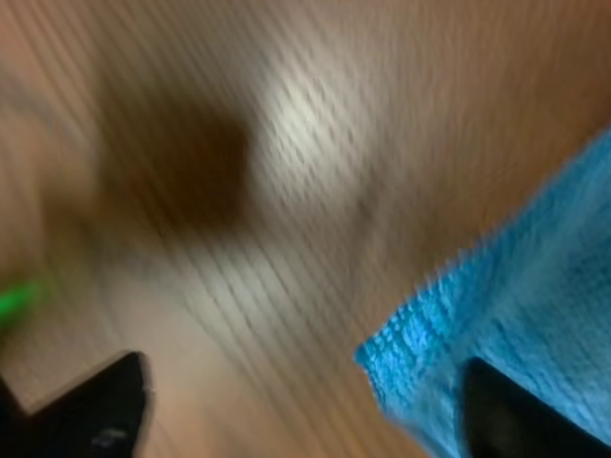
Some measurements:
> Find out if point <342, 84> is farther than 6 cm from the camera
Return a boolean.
True
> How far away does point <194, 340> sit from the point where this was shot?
19.1 cm
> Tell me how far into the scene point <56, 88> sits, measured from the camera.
18.1 cm
